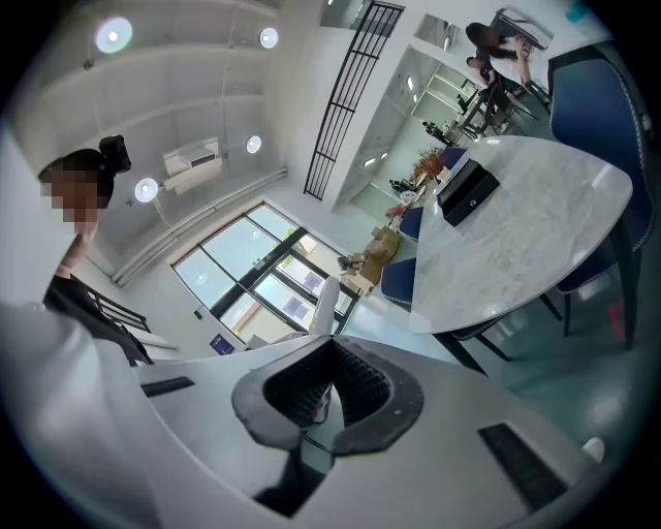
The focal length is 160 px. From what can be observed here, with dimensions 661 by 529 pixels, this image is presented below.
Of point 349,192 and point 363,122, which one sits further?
point 349,192

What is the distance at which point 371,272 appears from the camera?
144.76 inches

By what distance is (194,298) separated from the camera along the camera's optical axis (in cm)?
276.2

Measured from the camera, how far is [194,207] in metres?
3.291

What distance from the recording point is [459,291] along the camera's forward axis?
0.332 meters

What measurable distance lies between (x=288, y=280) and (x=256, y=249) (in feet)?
4.011

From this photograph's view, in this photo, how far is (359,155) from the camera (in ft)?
13.374

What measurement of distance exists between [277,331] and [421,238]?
3335 mm

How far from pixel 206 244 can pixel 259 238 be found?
58.88 inches

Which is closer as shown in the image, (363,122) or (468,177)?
(468,177)

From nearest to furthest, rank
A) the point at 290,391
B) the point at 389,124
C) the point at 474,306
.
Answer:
the point at 290,391 < the point at 474,306 < the point at 389,124

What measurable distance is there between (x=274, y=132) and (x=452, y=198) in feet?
18.678

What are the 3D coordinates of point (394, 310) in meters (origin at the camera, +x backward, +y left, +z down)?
(-2.839, -1.190, 0.977)

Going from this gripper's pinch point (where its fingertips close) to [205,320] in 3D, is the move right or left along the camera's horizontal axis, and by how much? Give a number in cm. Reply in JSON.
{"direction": "left", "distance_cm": 264.7}

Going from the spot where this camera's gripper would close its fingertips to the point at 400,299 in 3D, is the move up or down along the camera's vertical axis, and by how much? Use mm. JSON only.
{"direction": "down", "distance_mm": 94}

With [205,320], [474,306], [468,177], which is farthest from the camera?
[205,320]

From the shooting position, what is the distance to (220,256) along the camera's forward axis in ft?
11.554

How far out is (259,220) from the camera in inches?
175.42

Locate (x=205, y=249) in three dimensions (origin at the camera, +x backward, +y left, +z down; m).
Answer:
(-3.461, 3.346, -0.273)

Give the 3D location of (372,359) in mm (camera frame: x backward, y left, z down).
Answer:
(-73, -21, 52)

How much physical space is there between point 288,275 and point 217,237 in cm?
230.3

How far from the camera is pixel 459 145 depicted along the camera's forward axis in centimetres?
299.3

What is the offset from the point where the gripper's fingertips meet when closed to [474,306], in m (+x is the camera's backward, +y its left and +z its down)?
(-0.154, -0.311, 0.047)

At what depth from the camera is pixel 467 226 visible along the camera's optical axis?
43.3 centimetres

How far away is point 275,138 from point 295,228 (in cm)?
310.9

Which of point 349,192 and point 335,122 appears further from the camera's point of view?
point 349,192

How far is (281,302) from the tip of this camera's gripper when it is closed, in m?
3.688
